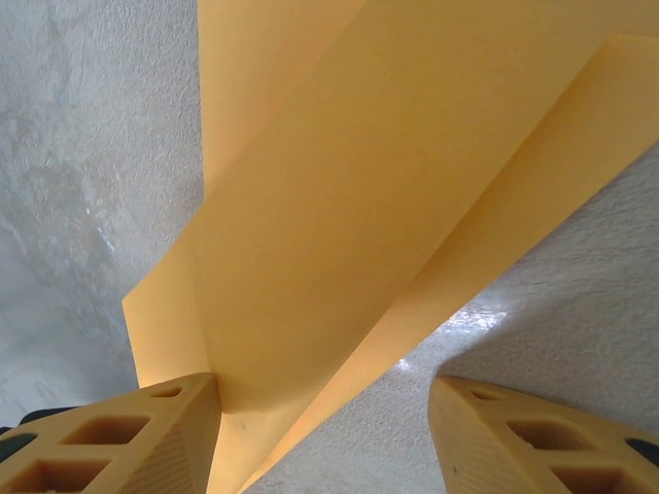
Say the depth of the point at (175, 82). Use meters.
Maybe 0.091 m.
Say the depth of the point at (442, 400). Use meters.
Maybe 0.089 m.
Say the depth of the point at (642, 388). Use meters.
Maybe 0.067 m.
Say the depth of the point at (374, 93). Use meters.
Maybe 0.066 m.
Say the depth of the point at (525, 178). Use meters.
Maybe 0.061 m.
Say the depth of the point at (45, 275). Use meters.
Maybe 0.176 m.
